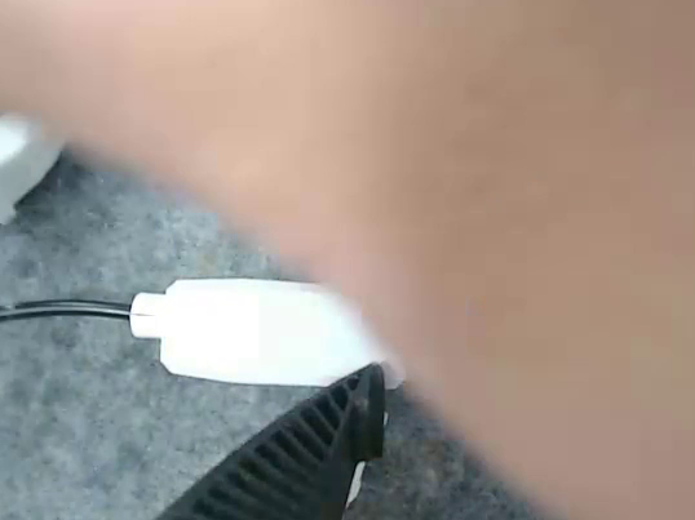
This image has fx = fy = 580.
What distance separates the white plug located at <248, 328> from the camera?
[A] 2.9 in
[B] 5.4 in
[B] 5.4 in
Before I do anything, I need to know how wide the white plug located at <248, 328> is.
1.0 in.
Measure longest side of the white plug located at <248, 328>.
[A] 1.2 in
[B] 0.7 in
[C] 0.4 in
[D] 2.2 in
[D] 2.2 in
